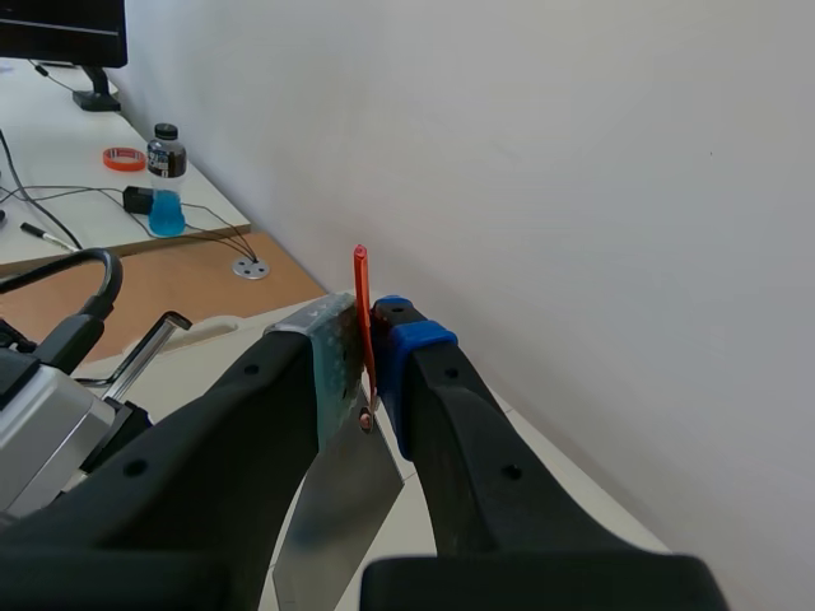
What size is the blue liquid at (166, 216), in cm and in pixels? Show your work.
Real size ≈ 9.0 cm
Opposite edges: (166, 191), (166, 236)
Size in the image = 236 - 191 = 45 px
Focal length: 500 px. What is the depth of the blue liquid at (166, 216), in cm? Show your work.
Depth = focal length × real size / size in the image = 500 × 9.0 / 45 = 100.0 cm
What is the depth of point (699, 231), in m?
0.534
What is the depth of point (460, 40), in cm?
66.9
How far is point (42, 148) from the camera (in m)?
1.139
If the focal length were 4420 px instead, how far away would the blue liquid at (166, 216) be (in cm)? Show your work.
Depth = focal length × real size / size in the image = 4420 × 9.0 / 45 = 884.0 cm
